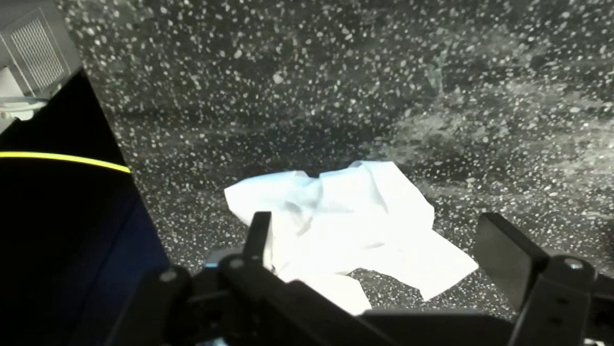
What's the camera's distance to the spot at pixel (x=272, y=304) (metres)? Digits only.
=> 0.089
What's the camera's distance to the speckled dark counter at pixel (x=307, y=60) (metres)? Digits only.
=> 0.166
What's the camera's distance to the spot at pixel (x=326, y=188) (metres)? Digits only.
=> 0.188
